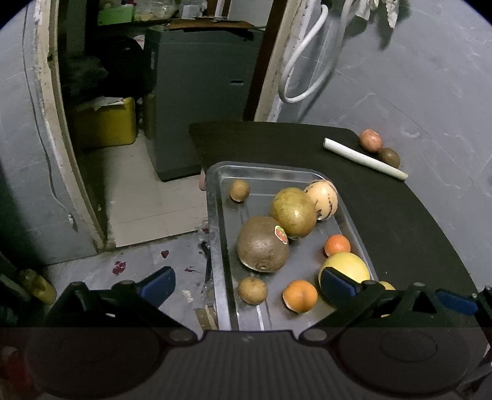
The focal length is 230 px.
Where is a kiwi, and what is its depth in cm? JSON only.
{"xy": [262, 241], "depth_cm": 21.8}
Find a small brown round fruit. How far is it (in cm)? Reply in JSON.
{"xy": [251, 289], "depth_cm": 20.6}
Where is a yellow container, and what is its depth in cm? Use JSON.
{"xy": [111, 125], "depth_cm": 125.8}
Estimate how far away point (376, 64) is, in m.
0.457
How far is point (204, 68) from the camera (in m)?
0.878
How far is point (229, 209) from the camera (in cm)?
29.5
